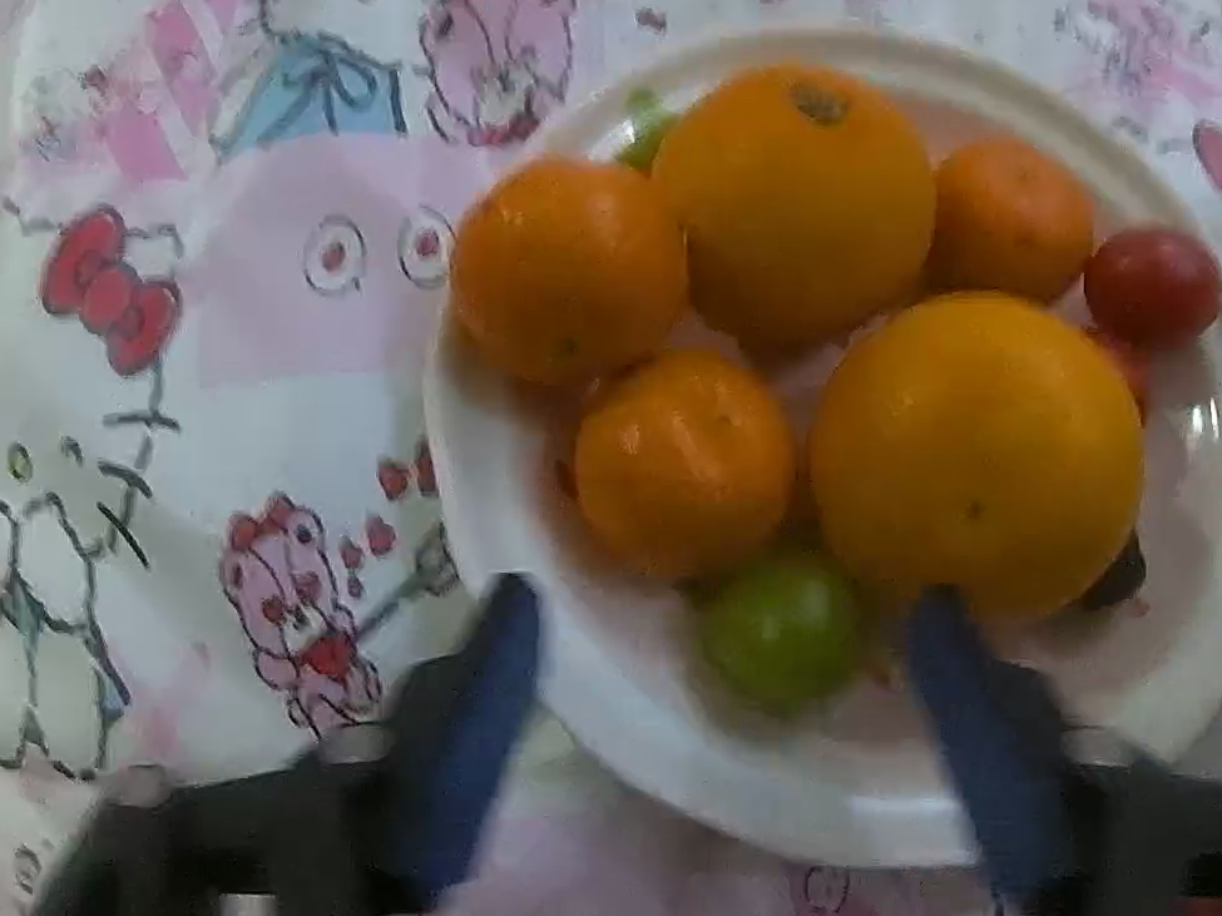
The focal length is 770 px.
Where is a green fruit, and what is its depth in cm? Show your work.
Position in the image: (781, 623)
Edges: (707, 674), (859, 594)
Span in the image = √((859 - 707)² + (674 - 594)²) = 172 px
Physical span ≈ 3.2 cm
Depth = focal length × physical span / span in the image = 770 × 3.2 / 172 = 14.3 cm
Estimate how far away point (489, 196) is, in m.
0.128
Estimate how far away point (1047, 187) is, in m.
0.166
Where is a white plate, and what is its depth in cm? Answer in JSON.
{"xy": [846, 832], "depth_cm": 11.7}
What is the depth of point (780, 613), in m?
0.134
